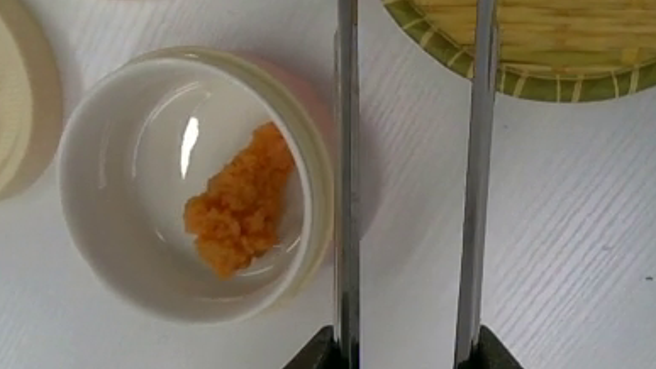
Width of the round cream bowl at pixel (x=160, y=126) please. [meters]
about 0.110m
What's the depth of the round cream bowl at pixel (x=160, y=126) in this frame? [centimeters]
about 29.8cm
